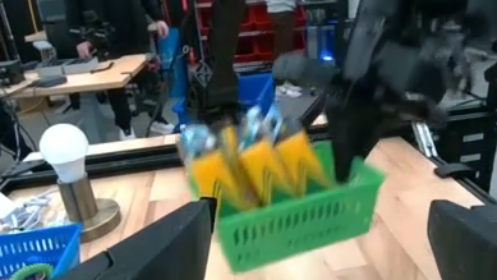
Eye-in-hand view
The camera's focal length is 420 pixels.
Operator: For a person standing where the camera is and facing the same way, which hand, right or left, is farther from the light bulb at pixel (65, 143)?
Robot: Right.
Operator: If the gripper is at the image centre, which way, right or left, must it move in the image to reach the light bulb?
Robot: Left.
